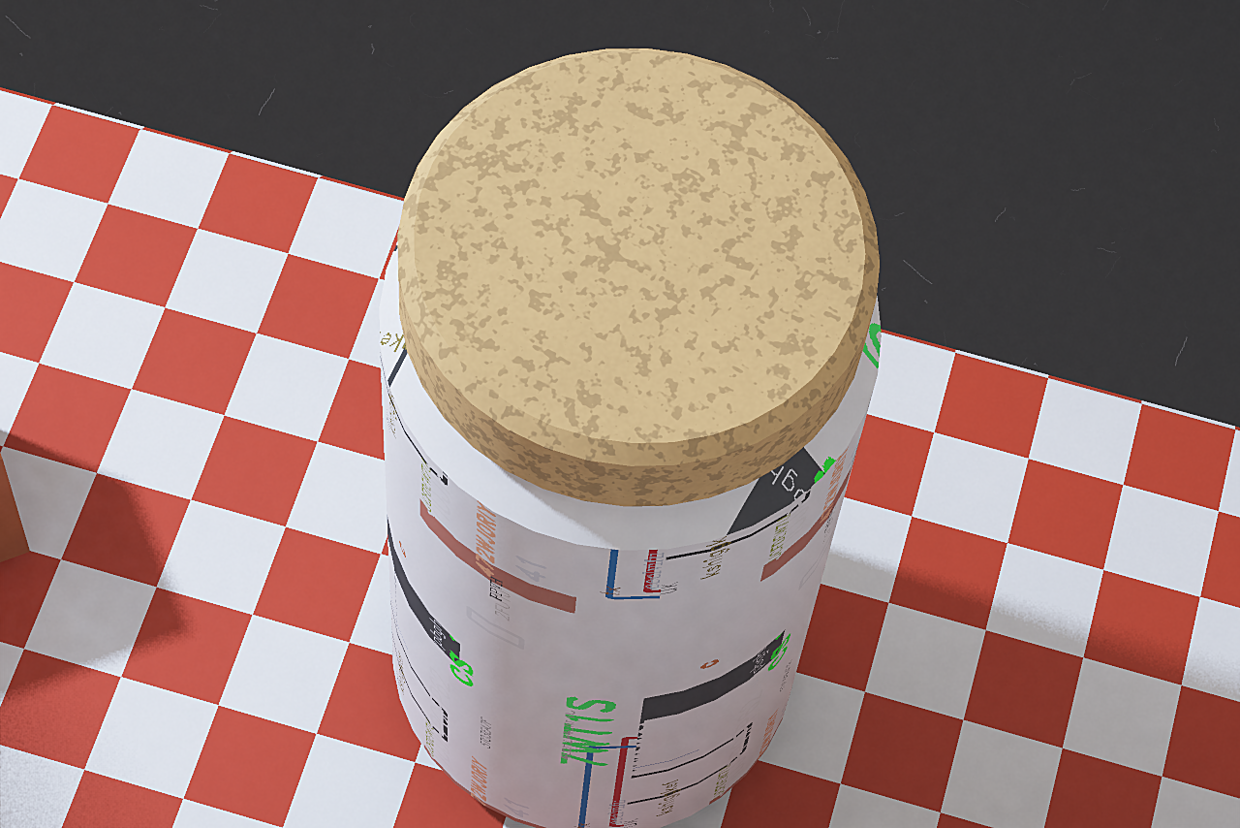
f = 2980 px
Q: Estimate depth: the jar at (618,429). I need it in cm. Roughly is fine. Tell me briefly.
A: About 35 cm.
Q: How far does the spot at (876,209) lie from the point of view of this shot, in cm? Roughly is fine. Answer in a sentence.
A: It's roughly 155 cm from the lens.
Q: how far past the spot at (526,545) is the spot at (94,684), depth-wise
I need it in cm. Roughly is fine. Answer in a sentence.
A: The gap is 10 cm.
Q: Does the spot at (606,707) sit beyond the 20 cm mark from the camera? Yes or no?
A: Yes
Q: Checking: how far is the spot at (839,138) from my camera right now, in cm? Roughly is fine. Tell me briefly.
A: 157 cm from the camera.
